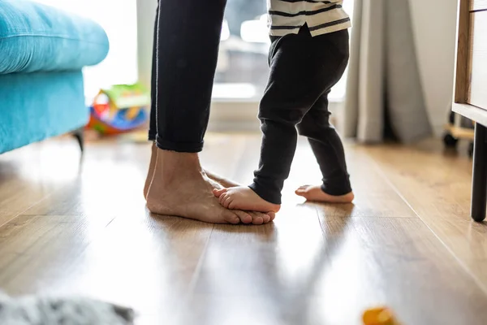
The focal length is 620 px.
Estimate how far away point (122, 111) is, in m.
2.658
